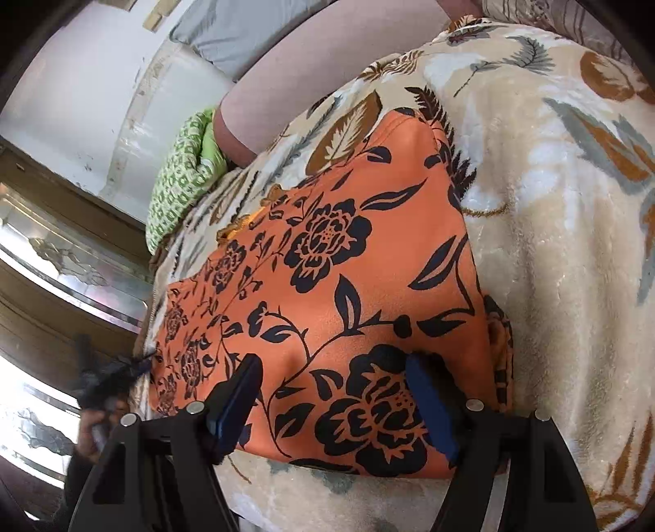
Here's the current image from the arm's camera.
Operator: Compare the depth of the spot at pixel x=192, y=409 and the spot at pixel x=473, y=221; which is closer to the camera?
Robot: The spot at pixel x=192, y=409 sits closer.
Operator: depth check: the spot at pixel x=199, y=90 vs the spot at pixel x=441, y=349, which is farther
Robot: The spot at pixel x=199, y=90 is further.
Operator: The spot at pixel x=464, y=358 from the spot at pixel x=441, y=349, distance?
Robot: It comes to 1.1 cm.
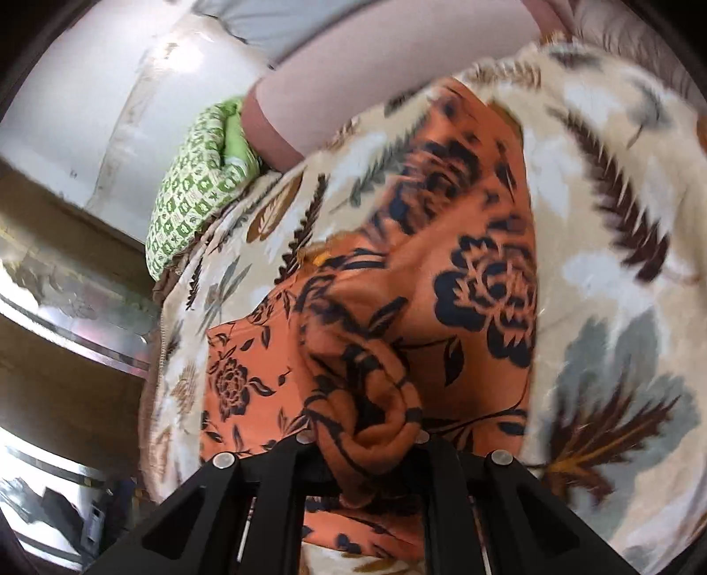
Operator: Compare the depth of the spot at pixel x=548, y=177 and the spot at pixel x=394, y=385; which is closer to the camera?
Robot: The spot at pixel x=394, y=385 sits closer.
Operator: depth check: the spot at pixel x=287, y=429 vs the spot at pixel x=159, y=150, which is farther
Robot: The spot at pixel x=159, y=150 is further.
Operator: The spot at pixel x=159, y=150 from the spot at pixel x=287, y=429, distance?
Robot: It comes to 109.1 cm.
